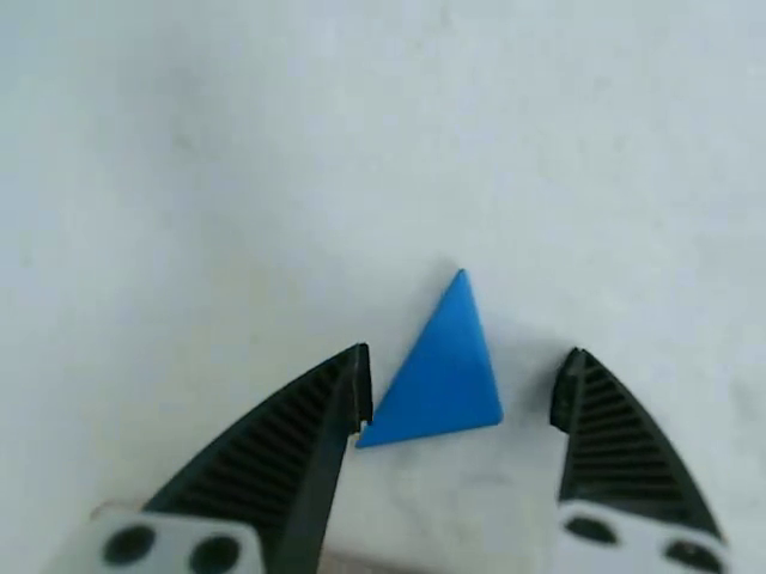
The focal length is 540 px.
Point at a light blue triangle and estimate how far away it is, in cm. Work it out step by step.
Pixel: (437, 383)
Endpoints: (407, 356), (502, 412)
Span in the image = √((502 − 407)² + (412 − 356)²) = 110 px
Actual span ≈ 2.7 cm
Distance = focal length × actual span ÷ span in the image = 540 × 2.7 ÷ 110 = 13.3 cm
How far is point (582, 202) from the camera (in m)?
0.132
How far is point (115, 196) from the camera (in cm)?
16.1
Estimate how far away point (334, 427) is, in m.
0.109
